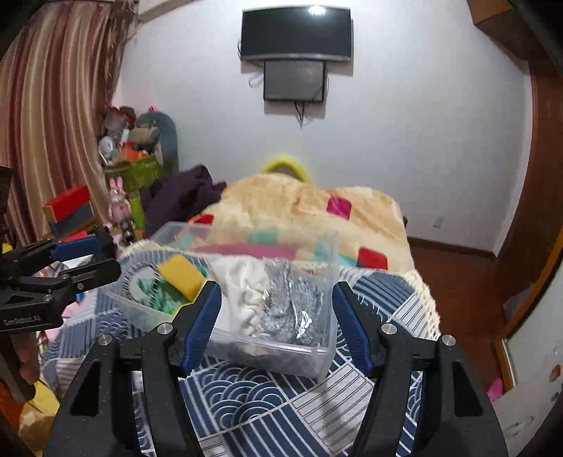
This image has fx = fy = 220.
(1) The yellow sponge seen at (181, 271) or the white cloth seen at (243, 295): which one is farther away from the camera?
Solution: the yellow sponge
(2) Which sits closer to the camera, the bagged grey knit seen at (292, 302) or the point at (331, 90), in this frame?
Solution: the bagged grey knit seen at (292, 302)
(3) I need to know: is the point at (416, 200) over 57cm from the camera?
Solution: yes
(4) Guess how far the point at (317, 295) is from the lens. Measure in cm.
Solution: approximately 18.4cm
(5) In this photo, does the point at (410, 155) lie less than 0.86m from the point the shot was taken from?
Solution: no
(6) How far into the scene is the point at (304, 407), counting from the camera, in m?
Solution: approximately 0.154m
